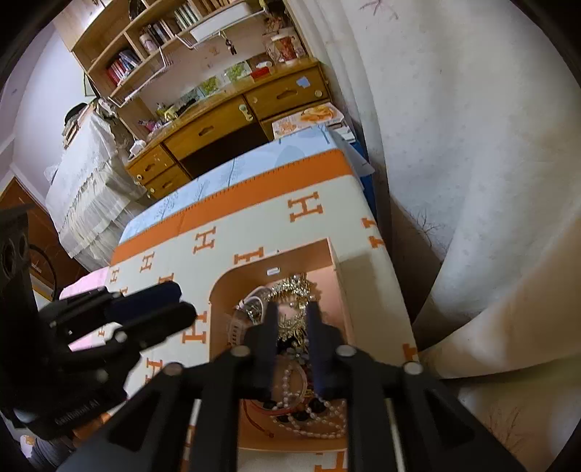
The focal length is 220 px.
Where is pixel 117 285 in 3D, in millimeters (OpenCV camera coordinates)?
(-423, 86, 415)

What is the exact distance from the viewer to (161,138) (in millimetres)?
894

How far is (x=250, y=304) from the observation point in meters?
0.222

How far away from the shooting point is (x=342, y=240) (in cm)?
24.8

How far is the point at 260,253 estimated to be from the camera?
287 millimetres

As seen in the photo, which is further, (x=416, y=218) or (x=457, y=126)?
(x=416, y=218)

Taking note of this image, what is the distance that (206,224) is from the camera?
37.4 cm

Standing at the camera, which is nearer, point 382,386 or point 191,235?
point 382,386

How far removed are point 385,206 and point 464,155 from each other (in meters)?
0.387

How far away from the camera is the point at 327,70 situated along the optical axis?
67.9cm

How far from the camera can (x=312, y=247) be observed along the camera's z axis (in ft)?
0.683

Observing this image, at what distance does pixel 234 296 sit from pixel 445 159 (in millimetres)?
303

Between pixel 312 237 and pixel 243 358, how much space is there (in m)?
0.205

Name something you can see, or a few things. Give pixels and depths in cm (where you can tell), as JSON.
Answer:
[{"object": "pearl necklace", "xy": [312, 417]}, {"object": "white watch", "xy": [247, 309], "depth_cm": 22.3}]

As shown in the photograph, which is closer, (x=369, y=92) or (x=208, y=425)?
(x=208, y=425)

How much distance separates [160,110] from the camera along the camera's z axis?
1.104 metres

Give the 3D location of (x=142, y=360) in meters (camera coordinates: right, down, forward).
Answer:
(-0.238, 0.178, 0.265)

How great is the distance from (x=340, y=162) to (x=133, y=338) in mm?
342
